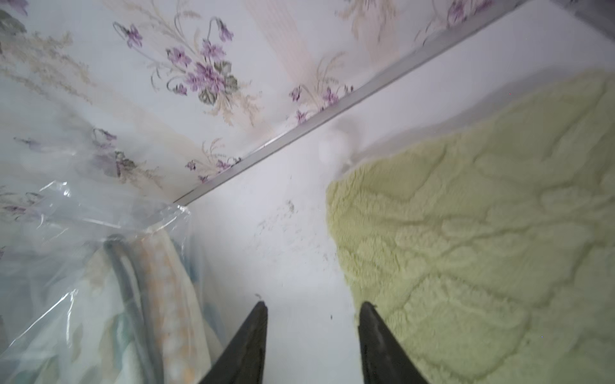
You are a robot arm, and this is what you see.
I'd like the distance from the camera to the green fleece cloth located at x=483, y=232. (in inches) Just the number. 6.4
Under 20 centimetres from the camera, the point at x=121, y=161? nope
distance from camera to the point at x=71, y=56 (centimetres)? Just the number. 23.9
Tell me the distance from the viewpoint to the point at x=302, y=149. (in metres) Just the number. 0.321
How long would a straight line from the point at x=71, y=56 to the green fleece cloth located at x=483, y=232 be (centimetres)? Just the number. 43.7
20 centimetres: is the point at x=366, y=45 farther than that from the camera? yep
